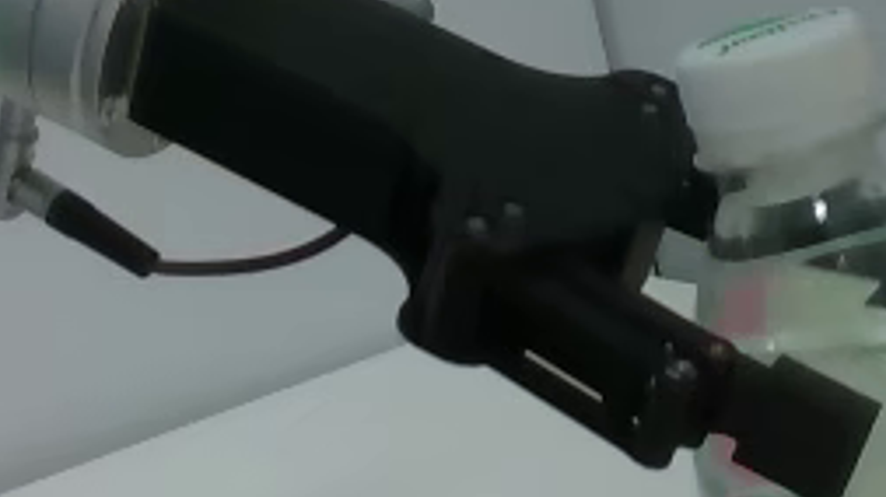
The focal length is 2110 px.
[request] What does the bottle cap at [775, 85] measure across?
[a] 2 cm
[b] 4 cm
[reply] [a]
[request] From this vantage point, how far off is the bottle cap at [775, 85]?
[a] 34 cm
[b] 13 cm
[c] 56 cm
[d] 21 cm
[reply] [a]
[request] how long the bottle cap at [775, 85] is?
[a] 6 cm
[b] 1 cm
[c] 2 cm
[d] 3 cm
[reply] [d]
